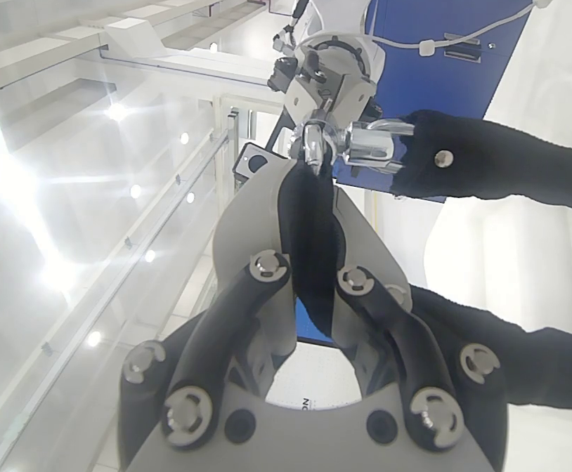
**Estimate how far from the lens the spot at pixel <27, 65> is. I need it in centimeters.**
250.9 centimeters.

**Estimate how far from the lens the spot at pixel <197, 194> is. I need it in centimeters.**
496.3 centimeters.

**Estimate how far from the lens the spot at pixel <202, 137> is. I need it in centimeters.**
488.2 centimeters.

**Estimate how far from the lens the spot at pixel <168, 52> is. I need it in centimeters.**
340.8 centimeters.

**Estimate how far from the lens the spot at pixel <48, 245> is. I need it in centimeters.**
322.3 centimeters.

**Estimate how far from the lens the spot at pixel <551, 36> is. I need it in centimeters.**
35.1 centimeters.

